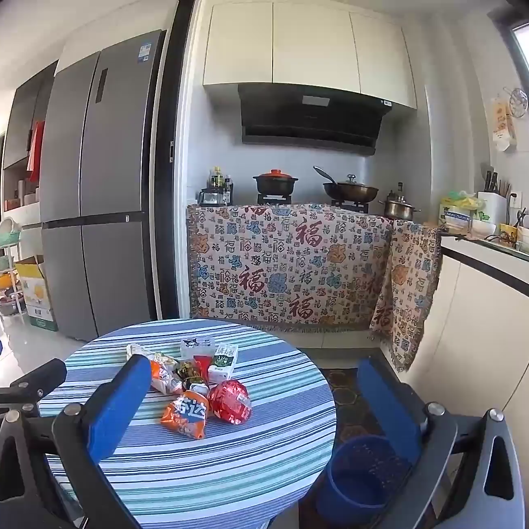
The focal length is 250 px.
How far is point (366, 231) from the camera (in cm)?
105.0
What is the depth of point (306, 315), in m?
1.19
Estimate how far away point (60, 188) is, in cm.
104.5
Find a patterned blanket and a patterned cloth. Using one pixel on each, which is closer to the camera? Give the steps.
Patterned blanket: pixel (302, 267), depth ≈ 111.7 cm
Patterned cloth: pixel (234, 478), depth ≈ 29.7 cm
Compare the depths: 29.7 < 111.7
Closer: patterned cloth
